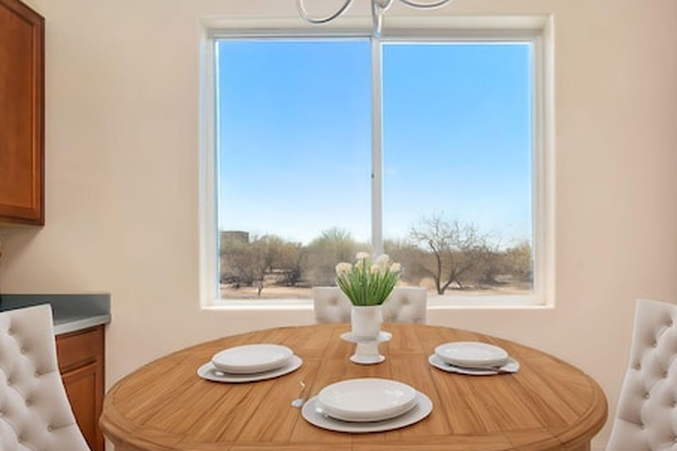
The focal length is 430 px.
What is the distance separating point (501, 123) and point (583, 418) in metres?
1.96

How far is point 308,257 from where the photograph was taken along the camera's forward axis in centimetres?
251

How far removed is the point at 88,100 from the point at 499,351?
93.5 inches

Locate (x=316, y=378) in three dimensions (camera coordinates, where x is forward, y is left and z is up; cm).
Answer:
(113, 5, -41)

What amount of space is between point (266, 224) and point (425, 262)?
942 mm

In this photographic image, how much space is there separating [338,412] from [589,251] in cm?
191

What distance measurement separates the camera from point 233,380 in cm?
113

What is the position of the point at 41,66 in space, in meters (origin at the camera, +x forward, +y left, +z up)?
(2.42, 1.52, 0.82)

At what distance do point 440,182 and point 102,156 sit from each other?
1.83 metres

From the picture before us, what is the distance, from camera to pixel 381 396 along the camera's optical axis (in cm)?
90

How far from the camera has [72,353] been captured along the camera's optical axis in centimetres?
211

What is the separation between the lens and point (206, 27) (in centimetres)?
252

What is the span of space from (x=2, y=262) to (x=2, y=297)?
189mm

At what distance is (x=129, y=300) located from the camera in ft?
7.77

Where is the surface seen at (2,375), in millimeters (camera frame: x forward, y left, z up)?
(1143, 823, -375)

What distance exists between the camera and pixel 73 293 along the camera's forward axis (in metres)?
2.40

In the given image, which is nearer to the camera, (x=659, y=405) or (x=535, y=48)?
(x=659, y=405)

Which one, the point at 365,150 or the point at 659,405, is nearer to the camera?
the point at 659,405

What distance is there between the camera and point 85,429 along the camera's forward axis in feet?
7.04

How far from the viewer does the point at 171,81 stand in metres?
2.40
